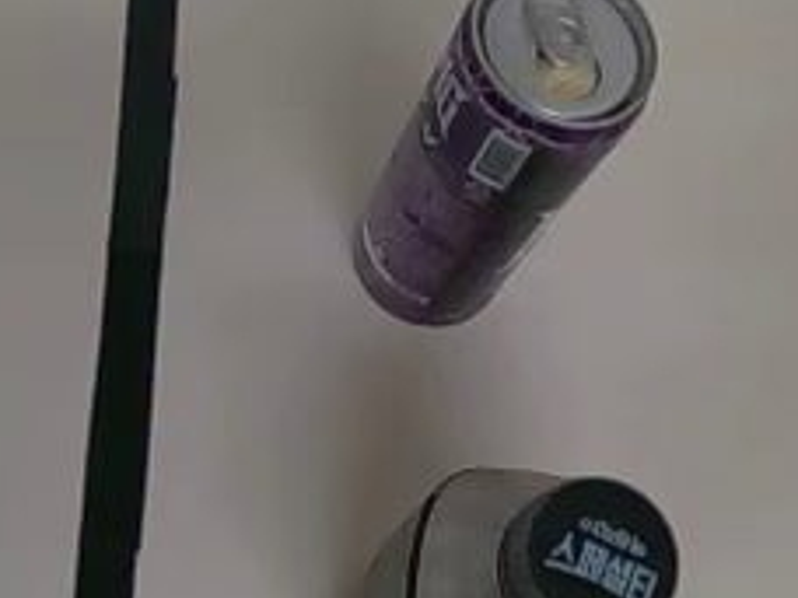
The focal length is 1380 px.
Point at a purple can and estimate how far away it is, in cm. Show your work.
Location: (540, 82)
Endpoints: (429, 86), (564, 197)
Apparent size = √((564 − 429)² + (197 − 86)²) = 175 px
Real size ≈ 5.0 cm
Depth = focal length × real size / apparent size = 1380 × 5.0 / 175 = 39.4 cm
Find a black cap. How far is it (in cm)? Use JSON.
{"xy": [589, 554], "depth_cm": 31.8}
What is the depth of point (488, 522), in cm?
34.7
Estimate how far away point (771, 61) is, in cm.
59.7
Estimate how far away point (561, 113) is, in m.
0.376
